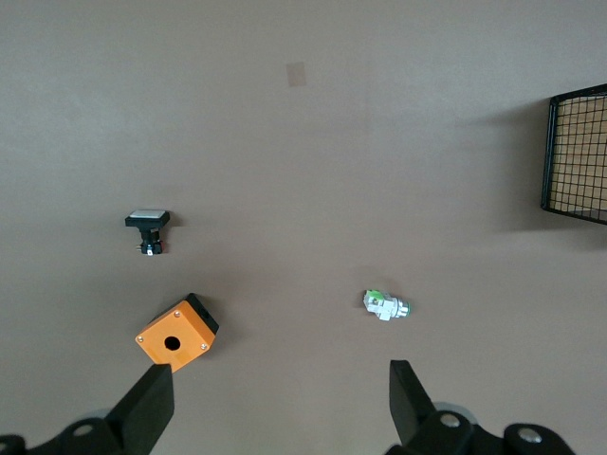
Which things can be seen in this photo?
A black wire basket, an orange and black block, a small black part with a grey top, a small white and green part, and two dark gripper fingers are in view.
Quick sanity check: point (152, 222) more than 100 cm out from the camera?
no
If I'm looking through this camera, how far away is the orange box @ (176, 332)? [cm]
50
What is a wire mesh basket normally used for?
It is normally used for holding or storing things.
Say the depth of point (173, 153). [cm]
51
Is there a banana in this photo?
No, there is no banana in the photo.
